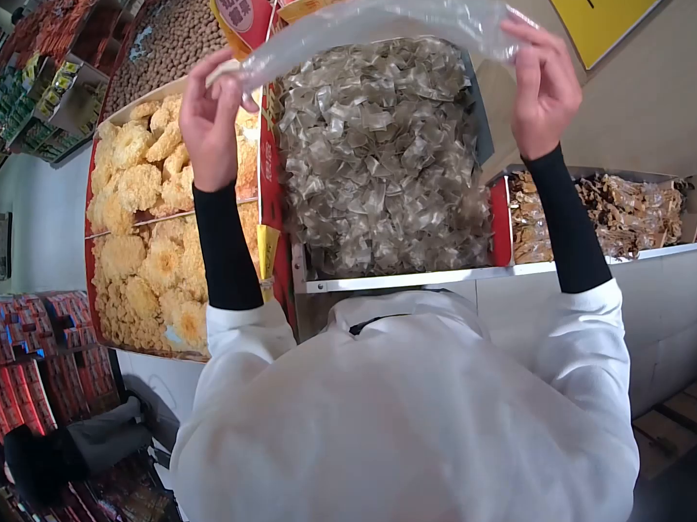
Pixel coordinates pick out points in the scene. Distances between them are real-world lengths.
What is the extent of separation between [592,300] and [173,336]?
1032 mm

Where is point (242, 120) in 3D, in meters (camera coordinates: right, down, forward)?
(-0.299, -0.388, 0.728)

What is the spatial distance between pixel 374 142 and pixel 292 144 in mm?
190

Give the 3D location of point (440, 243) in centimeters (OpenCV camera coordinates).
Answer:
(21.1, -4.1, 66.5)

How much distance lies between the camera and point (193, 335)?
679mm

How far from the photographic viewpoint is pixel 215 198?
29.7cm

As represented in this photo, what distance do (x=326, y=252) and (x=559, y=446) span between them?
23.54 inches

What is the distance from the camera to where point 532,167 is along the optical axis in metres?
0.252

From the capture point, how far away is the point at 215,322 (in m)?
0.386

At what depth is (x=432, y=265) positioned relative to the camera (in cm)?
68.5

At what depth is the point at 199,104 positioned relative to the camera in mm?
220

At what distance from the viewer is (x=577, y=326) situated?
272mm

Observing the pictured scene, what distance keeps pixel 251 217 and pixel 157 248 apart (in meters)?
0.320

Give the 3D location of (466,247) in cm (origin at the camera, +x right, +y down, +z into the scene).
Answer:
(27.7, -3.1, 66.6)

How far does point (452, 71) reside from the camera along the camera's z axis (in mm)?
519

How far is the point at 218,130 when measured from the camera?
228mm
